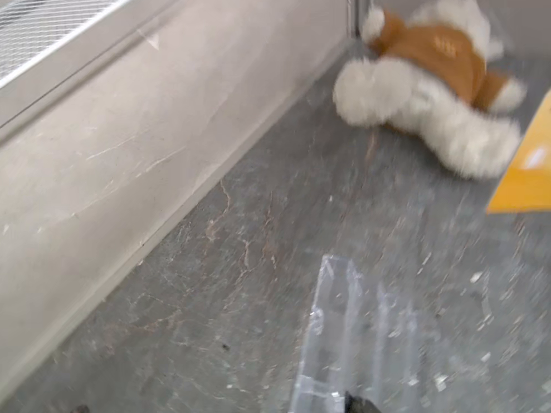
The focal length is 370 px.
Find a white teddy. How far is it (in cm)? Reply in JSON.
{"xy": [428, 89], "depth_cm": 46.4}
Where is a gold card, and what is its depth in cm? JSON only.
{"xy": [539, 185], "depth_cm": 17.5}
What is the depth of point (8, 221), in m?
0.40
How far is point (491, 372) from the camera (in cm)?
32.8
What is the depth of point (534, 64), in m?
0.56
